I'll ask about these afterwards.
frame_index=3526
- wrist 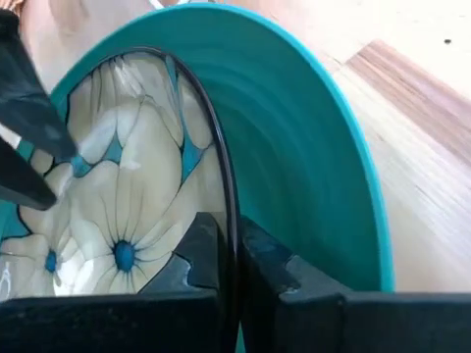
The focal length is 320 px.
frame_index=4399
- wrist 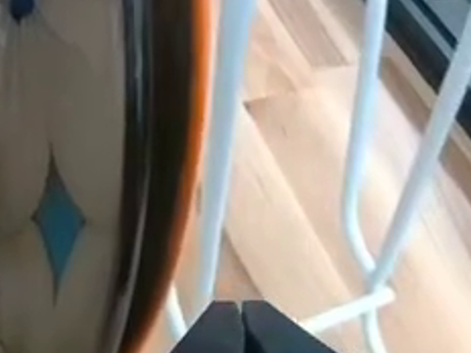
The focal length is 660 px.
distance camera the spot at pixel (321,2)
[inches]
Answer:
Maybe 14.4 inches.
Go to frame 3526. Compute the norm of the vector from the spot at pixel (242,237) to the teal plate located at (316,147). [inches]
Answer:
That's roughly 2.6 inches.
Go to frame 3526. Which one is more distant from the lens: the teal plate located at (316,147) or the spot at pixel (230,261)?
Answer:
The teal plate located at (316,147).
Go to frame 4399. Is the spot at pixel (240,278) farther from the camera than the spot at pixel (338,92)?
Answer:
nope
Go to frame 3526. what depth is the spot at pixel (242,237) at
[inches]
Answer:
That's 3.4 inches.
